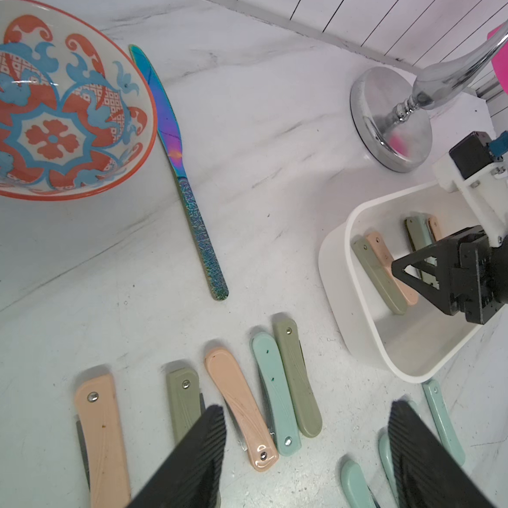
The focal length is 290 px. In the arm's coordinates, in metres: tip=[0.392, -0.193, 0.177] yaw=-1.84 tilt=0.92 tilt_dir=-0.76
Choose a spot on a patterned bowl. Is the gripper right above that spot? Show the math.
Patterned bowl: at (9, 93)
Spot straight below the gripper: (189, 378)
Offset right in the picture ~ -0.136 m
Offset up in the picture ~ 0.173 m
Picture right, in the arm's axes = (cos(yaw), sin(yaw)) = (cos(-1.84), sin(-1.84)) = (-0.266, -0.964)
Picture up, in the arm's axes = (-sin(yaw), cos(yaw)) = (0.964, -0.266)
Move = offset right * picture right + offset up * picture up = -0.136 * (-0.266, -0.964) + 0.173 * (0.964, -0.266) = (0.203, 0.085) m
Goal = tip + move = (0.392, -0.193) + (0.203, 0.085) = (0.595, -0.108) m
Length of the move = sqrt(0.203**2 + 0.085**2) = 0.220 m
Lined up (within 0.02 m)? 0.220 >= 0.02, so no
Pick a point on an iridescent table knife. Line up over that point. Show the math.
Iridescent table knife: at (167, 122)
Spot straight below the gripper: (189, 378)
Offset right in the picture ~ -0.039 m
Offset up in the picture ~ 0.200 m
Picture right, in the arm's axes = (cos(yaw), sin(yaw)) = (cos(-1.84), sin(-1.84)) = (-0.266, -0.964)
Picture up, in the arm's axes = (-sin(yaw), cos(yaw)) = (0.964, -0.266)
Move = offset right * picture right + offset up * picture up = -0.039 * (-0.266, -0.964) + 0.200 * (0.964, -0.266) = (0.203, -0.016) m
Goal = tip + move = (0.392, -0.193) + (0.203, -0.016) = (0.595, -0.209) m
Length of the move = sqrt(0.203**2 + (-0.016)**2) = 0.204 m
Lined up already (within 0.02 m)? 0.204 >= 0.02, so no
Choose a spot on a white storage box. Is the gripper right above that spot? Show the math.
White storage box: at (404, 333)
Spot straight below the gripper: (189, 378)
Offset right in the picture ~ 0.246 m
Offset up in the picture ~ 0.036 m
Picture right, in the arm's axes = (cos(yaw), sin(yaw)) = (cos(-1.84), sin(-1.84)) = (-0.266, -0.964)
Picture up, in the arm's axes = (-sin(yaw), cos(yaw)) = (0.964, -0.266)
Move = offset right * picture right + offset up * picture up = 0.246 * (-0.266, -0.964) + 0.036 * (0.964, -0.266) = (-0.031, -0.247) m
Goal = tip + move = (0.392, -0.193) + (-0.031, -0.247) = (0.361, -0.440) m
Length of the move = sqrt((-0.031)**2 + (-0.247)**2) = 0.249 m
Lined up (within 0.02 m)? 0.249 >= 0.02, so no
